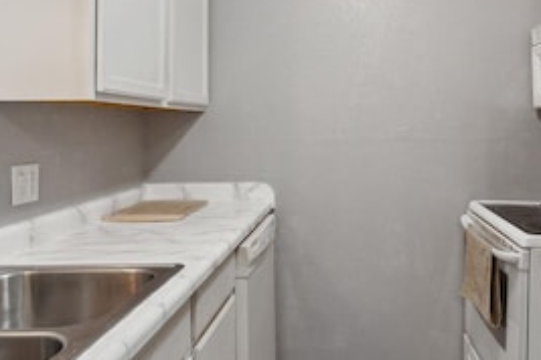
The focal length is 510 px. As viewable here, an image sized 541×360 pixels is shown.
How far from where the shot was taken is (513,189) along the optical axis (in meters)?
2.44

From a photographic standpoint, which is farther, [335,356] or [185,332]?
[335,356]

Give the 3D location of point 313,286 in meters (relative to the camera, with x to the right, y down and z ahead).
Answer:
(0.24, 0.53, 2.65)

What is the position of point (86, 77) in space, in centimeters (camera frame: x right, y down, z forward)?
(-51, -30, 153)

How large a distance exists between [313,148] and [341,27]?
2.11 feet

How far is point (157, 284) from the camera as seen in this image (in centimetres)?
131

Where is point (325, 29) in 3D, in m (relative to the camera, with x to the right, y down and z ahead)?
(0.30, -0.78, 2.52)

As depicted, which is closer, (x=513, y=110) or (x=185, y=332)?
(x=185, y=332)

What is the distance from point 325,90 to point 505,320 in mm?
1367

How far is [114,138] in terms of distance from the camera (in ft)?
7.81

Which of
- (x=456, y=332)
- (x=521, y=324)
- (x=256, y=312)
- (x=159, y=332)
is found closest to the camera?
(x=159, y=332)

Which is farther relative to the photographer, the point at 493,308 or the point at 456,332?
the point at 456,332

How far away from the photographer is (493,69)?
2.41 metres

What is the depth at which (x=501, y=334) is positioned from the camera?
187 centimetres

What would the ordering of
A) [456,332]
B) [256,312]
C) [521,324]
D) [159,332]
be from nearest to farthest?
[159,332], [521,324], [256,312], [456,332]

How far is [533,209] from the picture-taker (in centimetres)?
225

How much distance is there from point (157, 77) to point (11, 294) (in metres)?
0.86

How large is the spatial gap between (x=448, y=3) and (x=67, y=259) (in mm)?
2045

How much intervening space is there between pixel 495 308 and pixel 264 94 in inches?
58.5

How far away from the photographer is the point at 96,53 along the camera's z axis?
1548 millimetres

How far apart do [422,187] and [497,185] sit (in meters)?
0.38

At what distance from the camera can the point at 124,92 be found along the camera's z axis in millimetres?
1719

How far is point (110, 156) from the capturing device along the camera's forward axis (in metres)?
2.35
